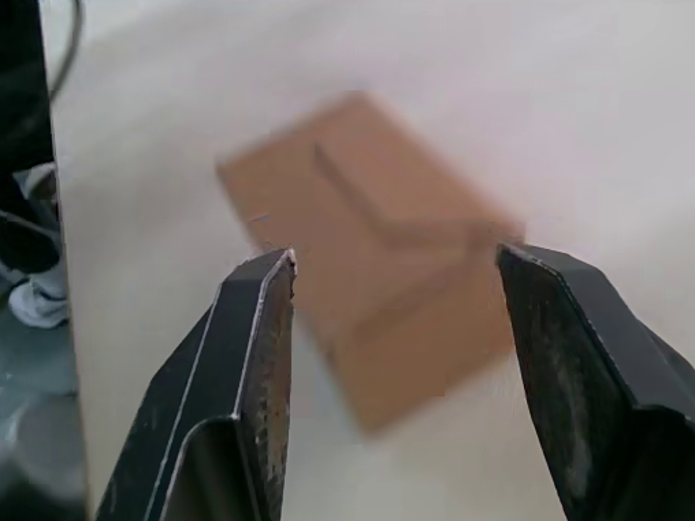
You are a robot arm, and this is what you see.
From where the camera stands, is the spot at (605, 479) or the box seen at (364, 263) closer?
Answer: the spot at (605, 479)
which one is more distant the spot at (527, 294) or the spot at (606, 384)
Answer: the spot at (527, 294)
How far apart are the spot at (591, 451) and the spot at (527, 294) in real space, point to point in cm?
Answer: about 2.7 centimetres
